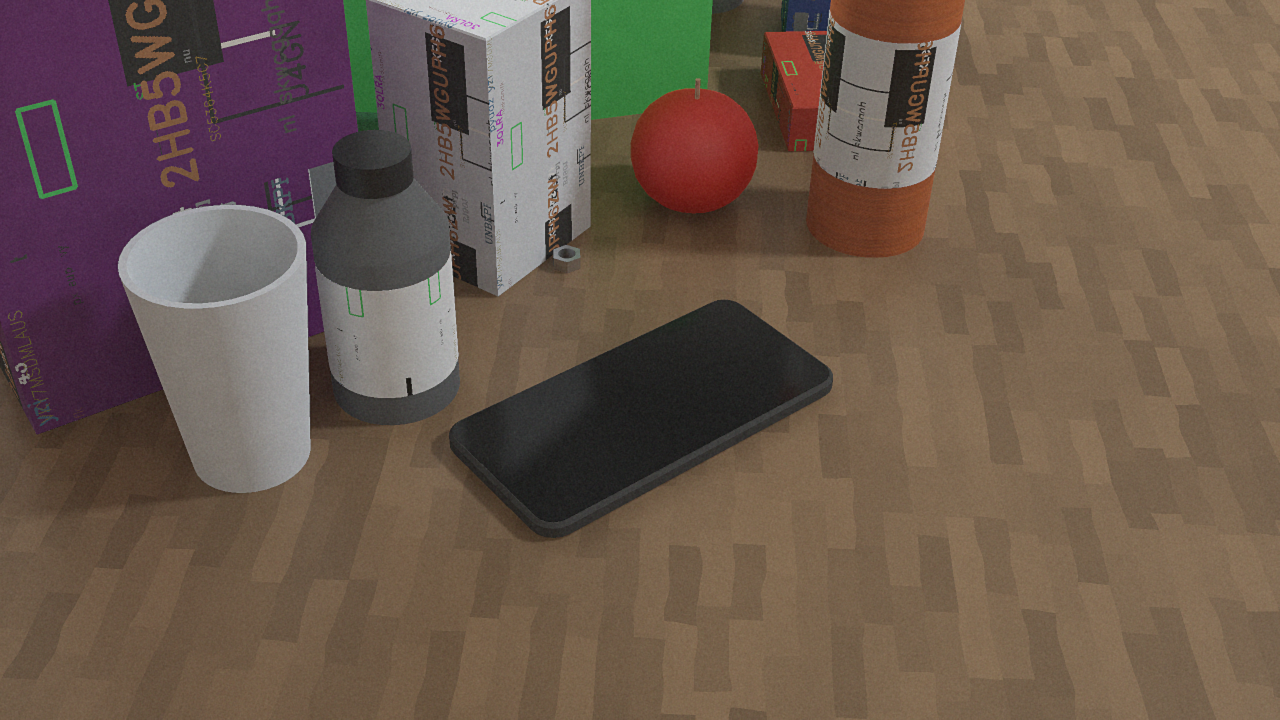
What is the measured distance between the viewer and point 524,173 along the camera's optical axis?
2.142 ft

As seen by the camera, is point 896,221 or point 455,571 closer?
point 455,571

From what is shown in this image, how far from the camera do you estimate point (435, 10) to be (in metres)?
0.611

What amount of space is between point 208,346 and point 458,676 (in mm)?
147

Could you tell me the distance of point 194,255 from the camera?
554mm

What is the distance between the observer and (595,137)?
2.601ft

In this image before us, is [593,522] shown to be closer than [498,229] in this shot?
Yes

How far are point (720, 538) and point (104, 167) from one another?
0.275 meters

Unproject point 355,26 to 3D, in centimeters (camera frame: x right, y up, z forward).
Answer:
(-14.6, 17.1, 73.4)

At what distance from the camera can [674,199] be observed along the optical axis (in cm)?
71.0

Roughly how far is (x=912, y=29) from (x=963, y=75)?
0.795 ft

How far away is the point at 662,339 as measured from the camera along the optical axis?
0.638 metres

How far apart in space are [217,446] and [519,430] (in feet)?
0.391

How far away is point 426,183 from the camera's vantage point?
0.661 m

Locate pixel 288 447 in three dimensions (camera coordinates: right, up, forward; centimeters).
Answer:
(-13.8, -3.4, 56.4)

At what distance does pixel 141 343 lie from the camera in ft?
1.957

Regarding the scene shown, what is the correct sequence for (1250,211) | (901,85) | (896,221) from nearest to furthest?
(901,85)
(896,221)
(1250,211)

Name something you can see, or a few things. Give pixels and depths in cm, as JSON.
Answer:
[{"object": "bottle", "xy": [385, 285], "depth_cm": 55.7}, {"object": "nut", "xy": [566, 259], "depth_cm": 68.8}]
